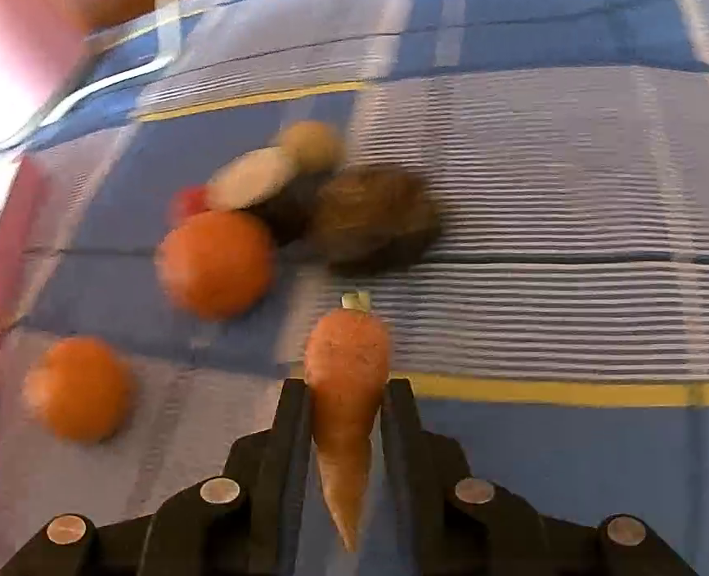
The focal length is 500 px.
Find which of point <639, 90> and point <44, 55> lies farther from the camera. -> point <44, 55>
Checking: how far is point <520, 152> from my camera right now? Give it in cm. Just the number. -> 19.0
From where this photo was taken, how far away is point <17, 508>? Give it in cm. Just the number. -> 16.9
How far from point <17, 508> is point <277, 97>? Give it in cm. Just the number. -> 25.1
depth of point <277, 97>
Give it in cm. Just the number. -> 26.8
